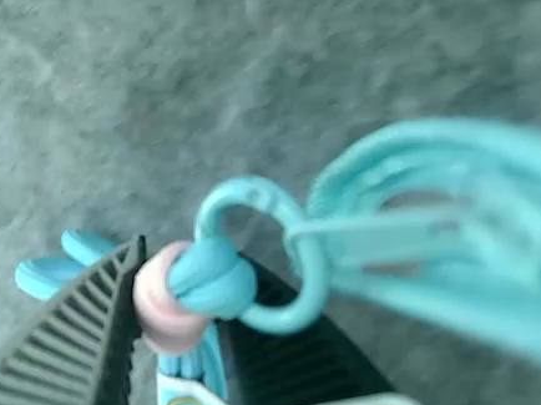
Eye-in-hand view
camera range to the spot at (62, 180) (centimeters) ... 15
est. distance the spot at (91, 234) to the spot at (520, 26) (centimeters) ... 12
the spot at (520, 26) distance to camera (centimeters) ... 15
direct distance the spot at (120, 50)–the spot at (516, 40) (centimeters) ... 10
the spot at (19, 111) z-depth (centimeters) ... 15
distance from camera to the spot at (91, 234) (centimeters) ... 15
